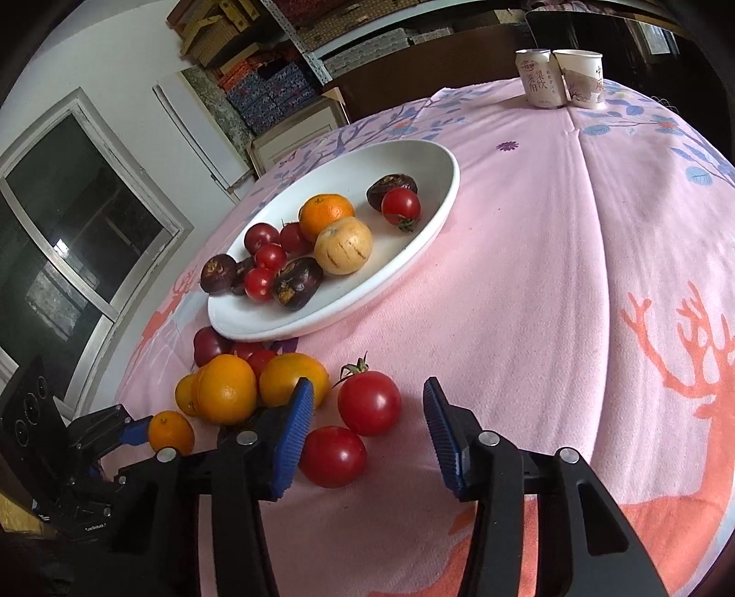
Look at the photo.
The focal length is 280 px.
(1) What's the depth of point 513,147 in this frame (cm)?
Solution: ~22 cm.
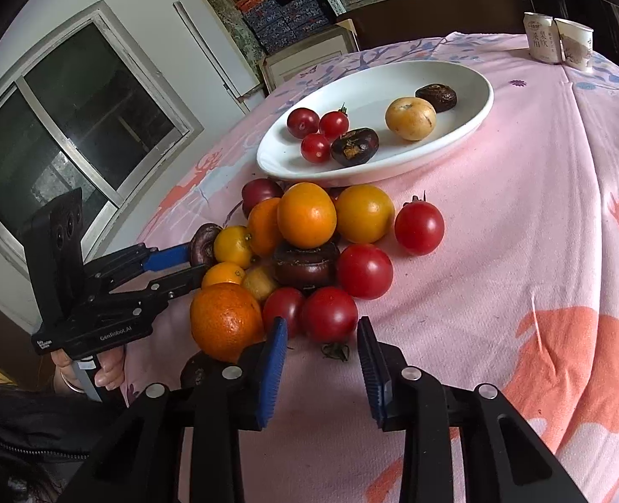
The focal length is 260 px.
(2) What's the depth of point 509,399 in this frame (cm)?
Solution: ~7 cm.
